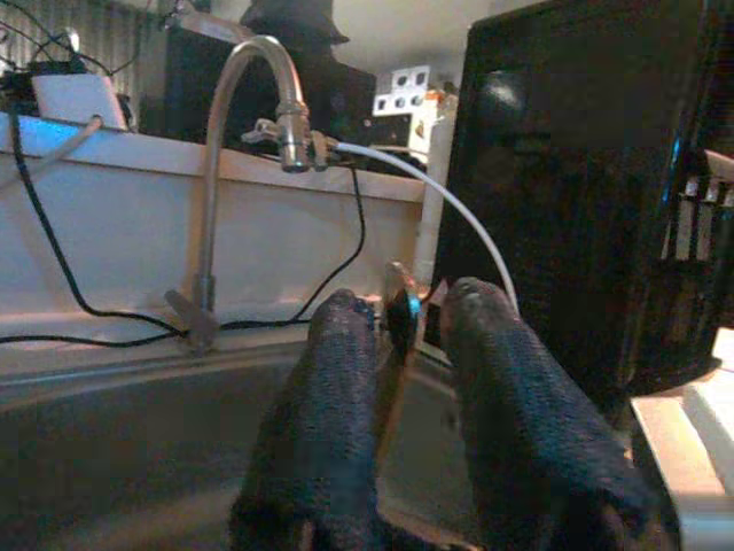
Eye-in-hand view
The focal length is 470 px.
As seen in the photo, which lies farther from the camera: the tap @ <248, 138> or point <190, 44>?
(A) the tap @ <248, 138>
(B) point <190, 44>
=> B
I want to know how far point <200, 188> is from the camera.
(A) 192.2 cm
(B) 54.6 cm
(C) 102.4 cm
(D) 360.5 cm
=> B
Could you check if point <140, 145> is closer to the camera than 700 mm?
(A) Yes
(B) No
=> A
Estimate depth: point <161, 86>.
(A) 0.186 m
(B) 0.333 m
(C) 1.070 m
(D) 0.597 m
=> D
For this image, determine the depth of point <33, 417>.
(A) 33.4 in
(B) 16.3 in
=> B
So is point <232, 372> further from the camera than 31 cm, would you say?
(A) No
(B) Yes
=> B
